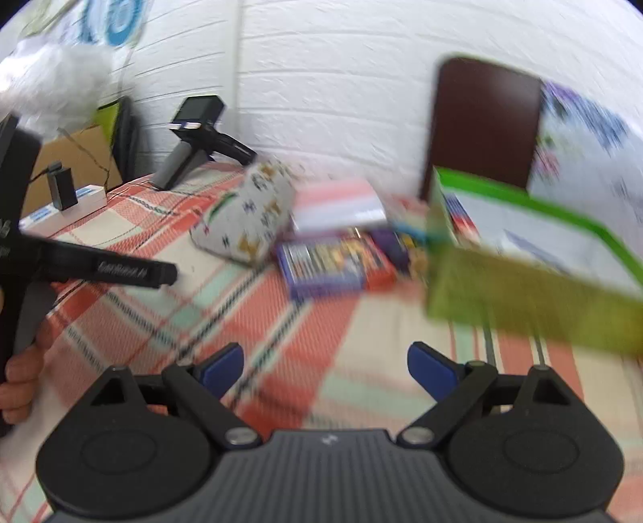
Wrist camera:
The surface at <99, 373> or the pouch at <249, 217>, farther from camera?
pouch at <249, 217>
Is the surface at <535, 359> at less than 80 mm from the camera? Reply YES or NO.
NO.
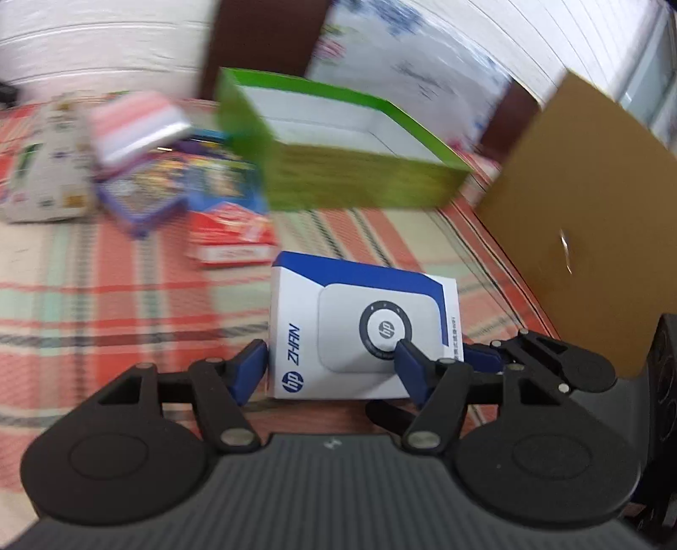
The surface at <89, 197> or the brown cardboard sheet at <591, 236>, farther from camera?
brown cardboard sheet at <591, 236>
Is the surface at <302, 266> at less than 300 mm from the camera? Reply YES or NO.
YES.
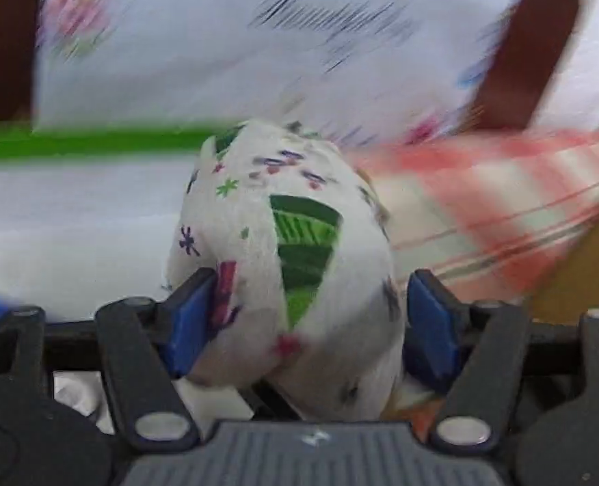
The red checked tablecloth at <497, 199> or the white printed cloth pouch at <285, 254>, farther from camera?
red checked tablecloth
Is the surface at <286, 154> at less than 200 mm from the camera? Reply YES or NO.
YES.
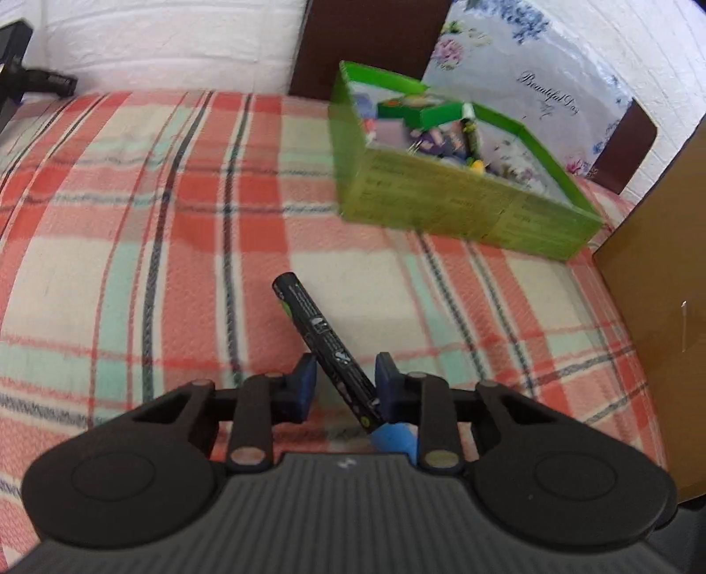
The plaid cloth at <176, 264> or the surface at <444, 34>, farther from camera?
surface at <444, 34>
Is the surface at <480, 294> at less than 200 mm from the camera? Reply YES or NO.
NO.
